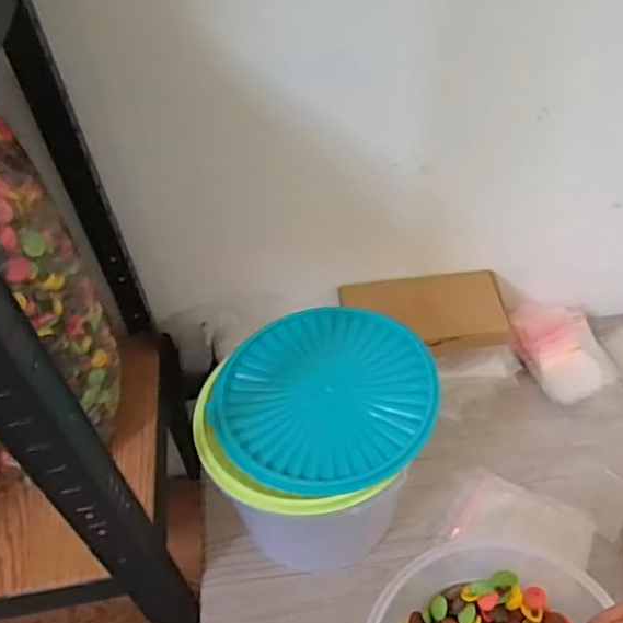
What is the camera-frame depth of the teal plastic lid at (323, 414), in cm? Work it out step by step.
Opposite edges: (207, 402), (440, 402)
Actual span across the view ≈ 22.1 cm
Apparent span = 440 − 207 = 233 px
Focal length ≈ 640 px
Depth = focal length × actual span / apparent span = 640 × 22.1 / 233 = 60.7 cm
